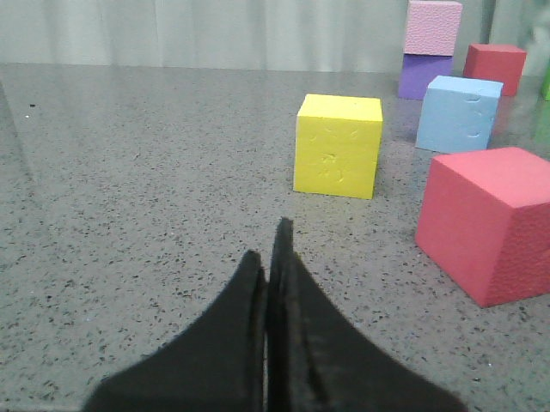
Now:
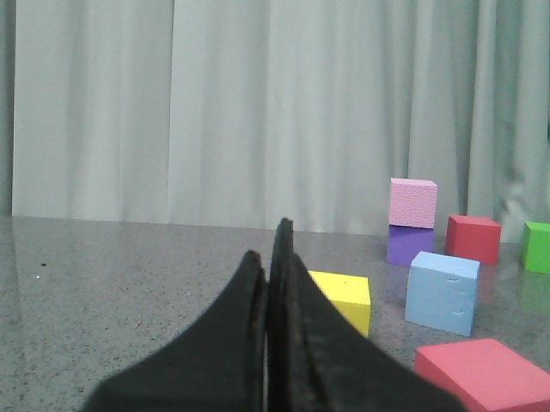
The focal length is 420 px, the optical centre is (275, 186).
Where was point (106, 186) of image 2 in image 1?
[89, 25]
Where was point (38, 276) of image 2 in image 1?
[27, 116]
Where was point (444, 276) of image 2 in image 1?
[464, 97]
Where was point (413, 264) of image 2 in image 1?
[430, 87]
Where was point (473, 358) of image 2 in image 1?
[495, 163]
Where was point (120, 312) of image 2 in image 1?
[117, 146]
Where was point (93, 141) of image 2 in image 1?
out of view
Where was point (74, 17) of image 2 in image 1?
out of view
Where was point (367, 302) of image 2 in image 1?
[379, 120]
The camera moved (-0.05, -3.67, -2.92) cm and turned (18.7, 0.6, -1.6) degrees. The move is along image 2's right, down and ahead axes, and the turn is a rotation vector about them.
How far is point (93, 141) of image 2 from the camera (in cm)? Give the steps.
In image 1: out of view, so can't triangulate
Estimated depth ≈ 78.1 cm
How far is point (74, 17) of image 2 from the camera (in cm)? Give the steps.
In image 1: out of view, so can't triangulate
Estimated depth ≈ 76.3 cm
